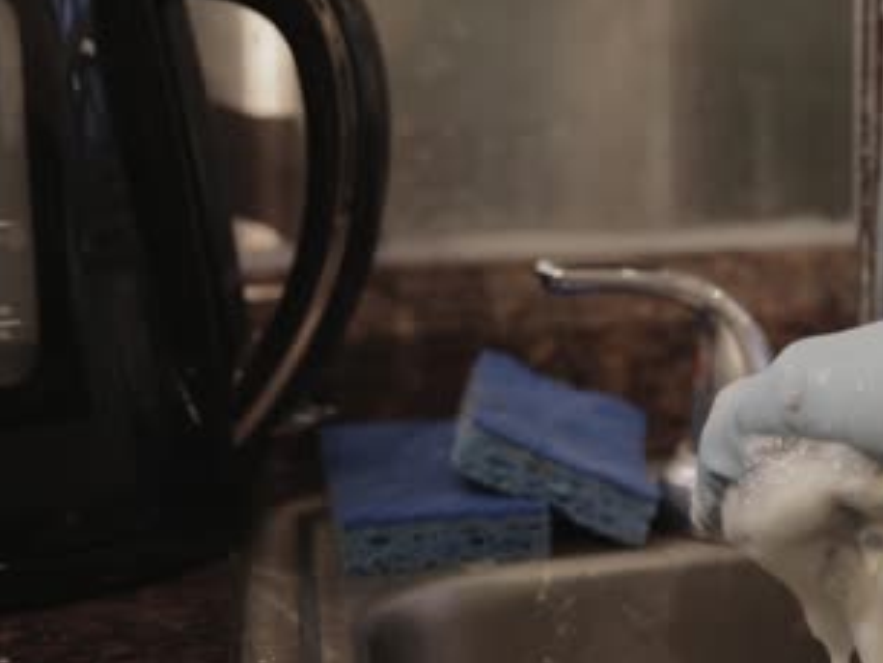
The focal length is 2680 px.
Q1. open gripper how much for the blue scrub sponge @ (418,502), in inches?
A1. 2.8 in

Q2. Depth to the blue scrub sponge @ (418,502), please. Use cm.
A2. 118.2 cm

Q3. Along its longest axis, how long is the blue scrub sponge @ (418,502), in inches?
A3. 4.1 in

